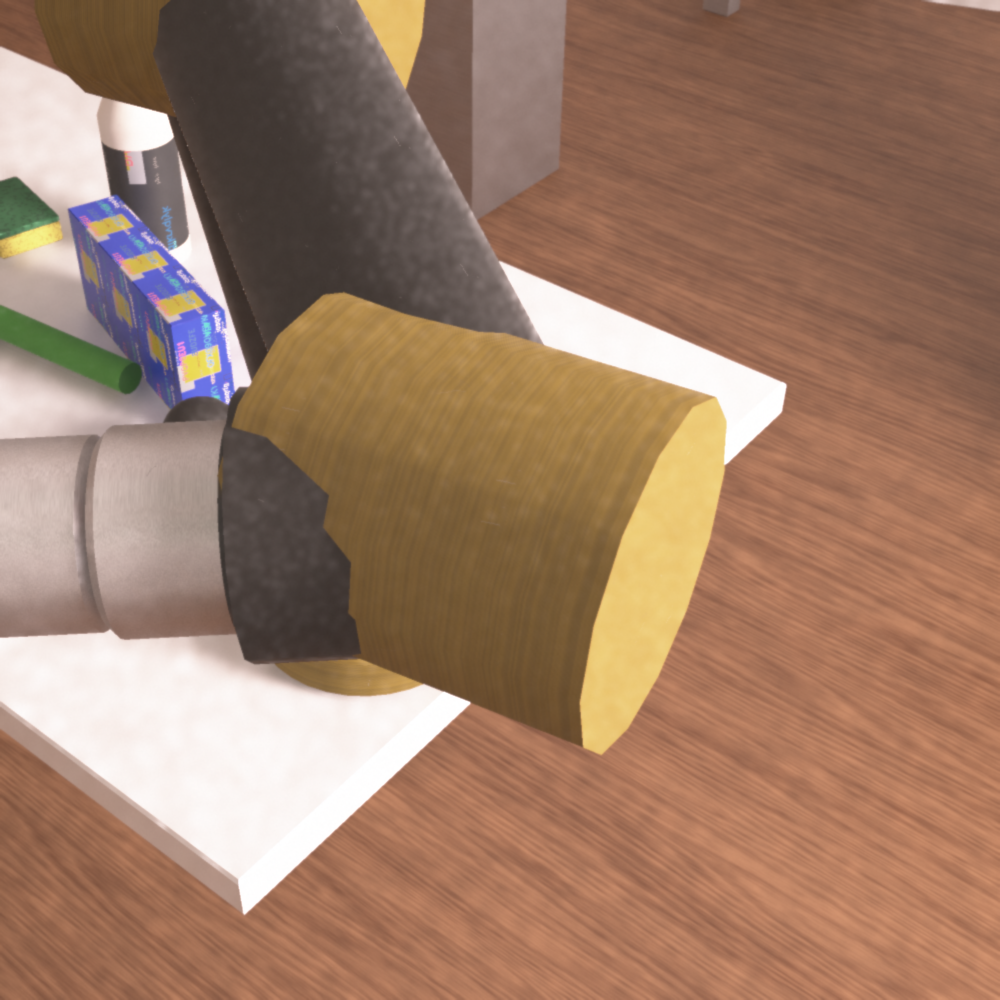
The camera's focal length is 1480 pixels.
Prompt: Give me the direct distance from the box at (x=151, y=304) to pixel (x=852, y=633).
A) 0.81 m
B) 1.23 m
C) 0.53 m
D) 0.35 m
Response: B) 1.23 m

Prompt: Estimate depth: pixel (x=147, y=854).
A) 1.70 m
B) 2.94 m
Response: A) 1.70 m

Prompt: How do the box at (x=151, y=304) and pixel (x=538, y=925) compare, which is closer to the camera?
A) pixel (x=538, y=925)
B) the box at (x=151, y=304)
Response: B) the box at (x=151, y=304)

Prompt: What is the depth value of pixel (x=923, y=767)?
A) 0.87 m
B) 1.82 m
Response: B) 1.82 m

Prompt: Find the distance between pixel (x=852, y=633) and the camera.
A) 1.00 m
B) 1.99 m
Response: B) 1.99 m

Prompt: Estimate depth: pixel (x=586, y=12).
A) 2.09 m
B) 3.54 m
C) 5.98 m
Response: B) 3.54 m

